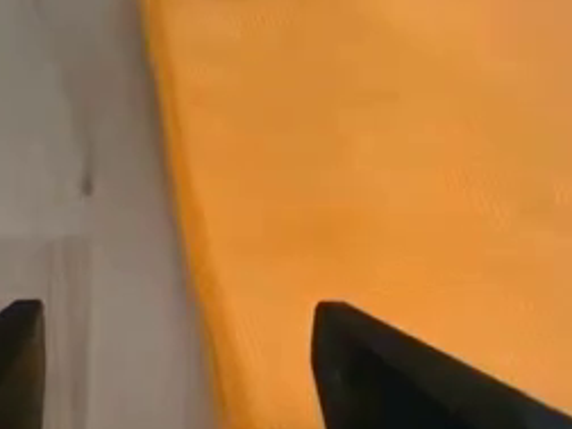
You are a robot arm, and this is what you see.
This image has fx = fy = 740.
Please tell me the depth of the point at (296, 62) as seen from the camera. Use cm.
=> approx. 22.4 cm
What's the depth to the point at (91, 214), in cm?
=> approx. 20.1 cm
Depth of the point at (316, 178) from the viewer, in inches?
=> approx. 8.3 in
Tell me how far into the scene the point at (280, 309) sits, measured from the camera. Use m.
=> approx. 0.197 m
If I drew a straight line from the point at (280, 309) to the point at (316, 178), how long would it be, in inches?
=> approx. 1.5 in
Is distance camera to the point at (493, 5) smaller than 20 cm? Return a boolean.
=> false
